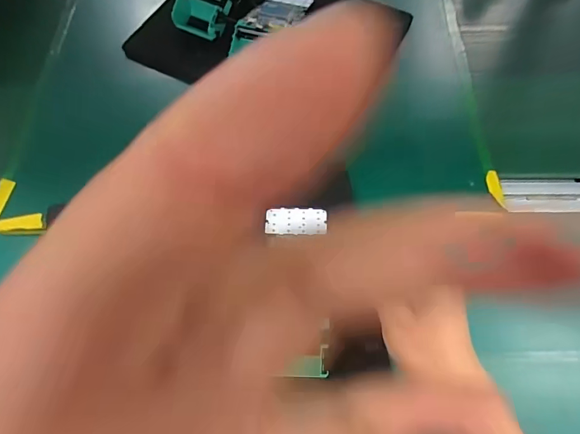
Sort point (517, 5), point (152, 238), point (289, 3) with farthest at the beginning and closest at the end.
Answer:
1. point (517, 5)
2. point (289, 3)
3. point (152, 238)

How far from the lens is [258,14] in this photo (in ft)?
1.625

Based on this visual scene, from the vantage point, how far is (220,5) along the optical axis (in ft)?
1.641

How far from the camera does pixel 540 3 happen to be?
64.4cm

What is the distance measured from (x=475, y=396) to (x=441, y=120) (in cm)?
33.7

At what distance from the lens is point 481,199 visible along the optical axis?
40.6 centimetres

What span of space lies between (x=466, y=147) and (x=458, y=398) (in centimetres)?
31.0

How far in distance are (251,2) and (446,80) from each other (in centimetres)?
30.4

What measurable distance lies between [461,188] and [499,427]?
0.255 meters

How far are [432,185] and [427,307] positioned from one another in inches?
8.23

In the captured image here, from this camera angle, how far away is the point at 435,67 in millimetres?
495

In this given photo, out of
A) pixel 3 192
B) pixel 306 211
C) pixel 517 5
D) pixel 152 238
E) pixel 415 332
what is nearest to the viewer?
pixel 152 238

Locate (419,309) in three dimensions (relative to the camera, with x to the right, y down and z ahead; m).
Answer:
(0.091, 0.064, 0.252)

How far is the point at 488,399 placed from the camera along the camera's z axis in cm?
24.2

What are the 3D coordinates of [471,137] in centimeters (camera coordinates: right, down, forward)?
(22.9, -10.0, 45.8)

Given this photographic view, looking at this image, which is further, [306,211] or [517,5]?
[517,5]

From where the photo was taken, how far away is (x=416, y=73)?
1.606 feet

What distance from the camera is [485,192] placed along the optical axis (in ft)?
1.369

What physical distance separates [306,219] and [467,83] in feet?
0.995

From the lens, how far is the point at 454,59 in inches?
19.87

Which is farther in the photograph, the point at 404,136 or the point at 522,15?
the point at 522,15

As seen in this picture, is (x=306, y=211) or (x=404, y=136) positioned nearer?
(x=306, y=211)

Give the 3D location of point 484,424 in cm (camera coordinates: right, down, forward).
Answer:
(13.0, 13.8, 24.0)
